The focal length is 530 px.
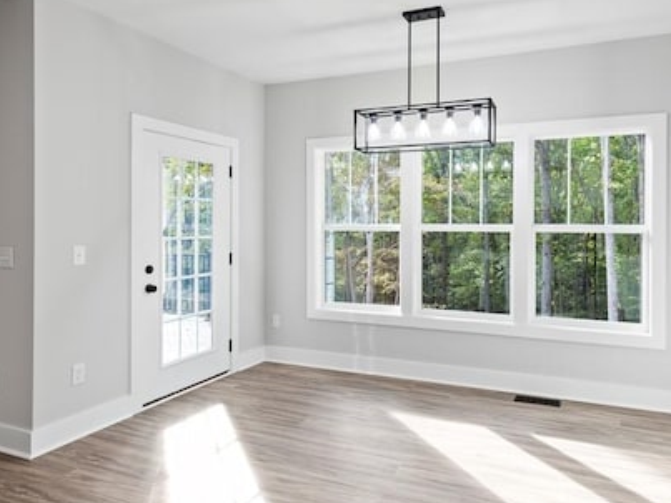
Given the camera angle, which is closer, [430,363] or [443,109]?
[443,109]

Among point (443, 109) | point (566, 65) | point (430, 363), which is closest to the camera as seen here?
point (443, 109)

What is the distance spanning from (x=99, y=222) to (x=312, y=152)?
79.3 inches

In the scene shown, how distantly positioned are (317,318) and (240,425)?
5.01 ft

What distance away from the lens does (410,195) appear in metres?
4.63

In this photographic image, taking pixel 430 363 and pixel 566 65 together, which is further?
pixel 430 363

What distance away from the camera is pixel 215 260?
4818 millimetres

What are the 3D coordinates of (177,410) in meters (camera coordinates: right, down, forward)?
(-1.12, 1.13, 4.11)

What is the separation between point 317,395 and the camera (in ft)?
14.2

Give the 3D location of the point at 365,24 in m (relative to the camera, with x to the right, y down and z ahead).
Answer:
(0.21, -1.56, 3.56)

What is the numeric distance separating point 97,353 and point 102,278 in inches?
19.2

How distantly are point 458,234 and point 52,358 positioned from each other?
303 cm

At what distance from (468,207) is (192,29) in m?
2.55

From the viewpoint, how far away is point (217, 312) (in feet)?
15.9

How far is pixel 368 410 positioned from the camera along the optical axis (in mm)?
3940

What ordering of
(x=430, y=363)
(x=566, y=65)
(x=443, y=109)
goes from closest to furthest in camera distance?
(x=443, y=109) → (x=566, y=65) → (x=430, y=363)

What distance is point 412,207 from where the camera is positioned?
4623 mm

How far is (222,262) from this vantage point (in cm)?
488

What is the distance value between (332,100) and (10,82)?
2.49 metres

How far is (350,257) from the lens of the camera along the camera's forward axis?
509cm

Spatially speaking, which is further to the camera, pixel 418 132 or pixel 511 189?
pixel 511 189

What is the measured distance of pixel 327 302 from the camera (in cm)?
520

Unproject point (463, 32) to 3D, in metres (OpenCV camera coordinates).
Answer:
(0.92, -1.56, 3.63)
